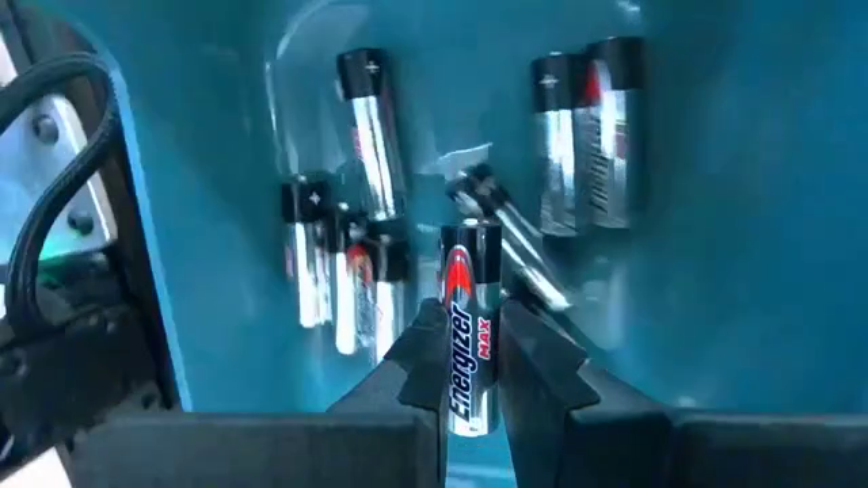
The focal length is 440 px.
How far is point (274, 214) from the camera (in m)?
0.143
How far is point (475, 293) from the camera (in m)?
0.097
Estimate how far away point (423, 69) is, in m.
0.130
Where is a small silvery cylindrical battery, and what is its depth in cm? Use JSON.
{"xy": [564, 210], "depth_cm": 12.3}
